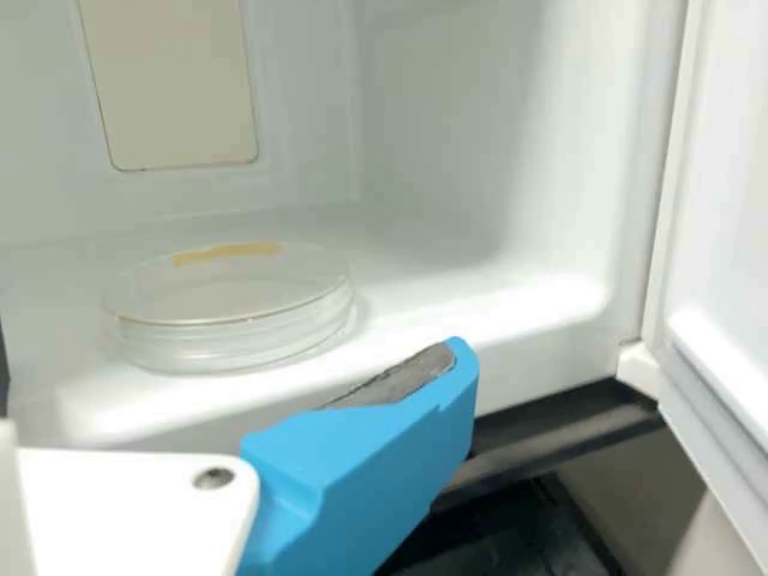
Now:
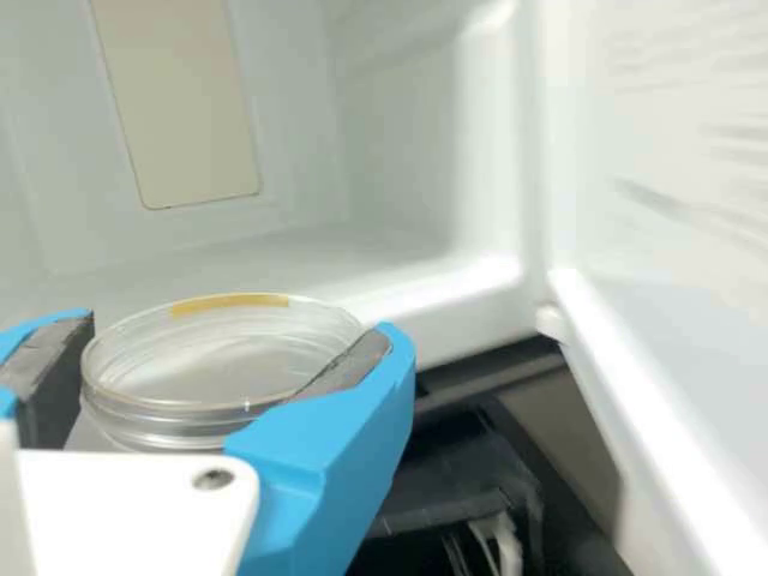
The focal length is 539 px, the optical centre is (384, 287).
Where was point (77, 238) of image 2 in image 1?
[29, 200]
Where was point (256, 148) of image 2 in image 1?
[253, 105]
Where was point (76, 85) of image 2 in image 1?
[34, 11]
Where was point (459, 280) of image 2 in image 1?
[521, 302]
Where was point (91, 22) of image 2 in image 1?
out of view
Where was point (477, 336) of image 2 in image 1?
[542, 379]
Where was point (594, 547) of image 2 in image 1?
out of view
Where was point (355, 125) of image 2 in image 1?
[376, 87]
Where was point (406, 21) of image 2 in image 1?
out of view
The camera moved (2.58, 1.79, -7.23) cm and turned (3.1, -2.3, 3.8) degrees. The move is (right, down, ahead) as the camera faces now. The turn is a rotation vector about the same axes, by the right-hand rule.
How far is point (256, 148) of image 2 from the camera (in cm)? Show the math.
Same point in image 1: (253, 105)
Lens distortion: small
Without the rotation = (253, 105) rotated by (-3.1, 2.3, -3.8) degrees = (267, 147)
Disparity in x = 267 - 256 = 11 px
Pixels from centre = 267 - 384 = -117 px
Depth = (focal length × move right - pixels from centre × move ahead) / disparity = (539 × 2.58 - (-117) × (-7.23)) / 11 = (1390.62 - 845.91) / 11 = 544.71 / 11 = 49.5 cm
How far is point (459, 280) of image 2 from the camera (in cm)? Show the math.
Same point in image 1: (521, 302)
Lens distortion: small
Without the rotation = (521, 302) rotated by (-3.1, 2.3, -3.8) degrees = (546, 322)
Disparity in x = 546 - 459 = 87 px
Pixels from centre = 546 - 384 = 162 px
Depth = (focal length × move right - pixels from centre × move ahead) / disparity = (539 × 2.58 - 162 × (-7.23)) / 87 = (1390.62 - (-1171.26)) / 87 = 2561.88 / 87 = 29.4 cm
